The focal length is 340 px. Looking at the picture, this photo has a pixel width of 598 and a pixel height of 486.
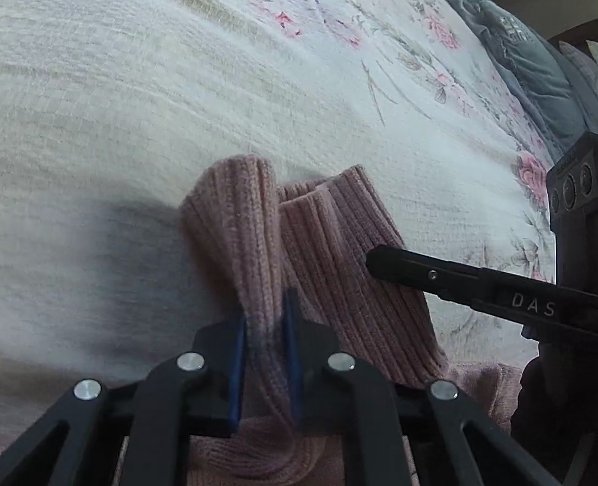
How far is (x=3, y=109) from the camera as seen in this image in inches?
3.62

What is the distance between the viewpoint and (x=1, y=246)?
0.086 m

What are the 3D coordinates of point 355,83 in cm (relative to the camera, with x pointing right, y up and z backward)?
(4.9, 13.1, -25.3)

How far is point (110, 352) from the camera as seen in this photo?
0.103 m

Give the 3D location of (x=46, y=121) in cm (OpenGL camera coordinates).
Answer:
(-10.5, 5.0, -10.4)

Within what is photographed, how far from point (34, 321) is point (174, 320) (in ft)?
0.182

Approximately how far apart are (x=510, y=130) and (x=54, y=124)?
60.2 cm

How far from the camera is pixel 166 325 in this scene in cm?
12.0

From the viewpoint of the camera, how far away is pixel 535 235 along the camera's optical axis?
354 millimetres

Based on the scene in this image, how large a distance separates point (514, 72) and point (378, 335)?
0.767 m

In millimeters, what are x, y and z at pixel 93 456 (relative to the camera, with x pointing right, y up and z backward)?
(-39, -44, -48)

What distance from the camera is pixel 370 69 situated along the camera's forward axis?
0.912 ft

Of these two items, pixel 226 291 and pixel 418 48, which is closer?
pixel 226 291

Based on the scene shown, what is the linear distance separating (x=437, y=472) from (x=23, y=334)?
0.129 meters

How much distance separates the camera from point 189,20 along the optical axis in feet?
0.550

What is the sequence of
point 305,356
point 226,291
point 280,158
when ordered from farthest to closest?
point 280,158
point 226,291
point 305,356

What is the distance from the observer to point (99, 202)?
0.114 meters

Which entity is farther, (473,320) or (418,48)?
(418,48)

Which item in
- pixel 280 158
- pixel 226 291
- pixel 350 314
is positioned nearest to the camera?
pixel 226 291

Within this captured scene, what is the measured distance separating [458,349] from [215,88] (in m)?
0.253

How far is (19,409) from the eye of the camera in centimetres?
7.4

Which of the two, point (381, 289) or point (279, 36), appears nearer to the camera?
point (381, 289)

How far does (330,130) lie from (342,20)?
7.13 inches
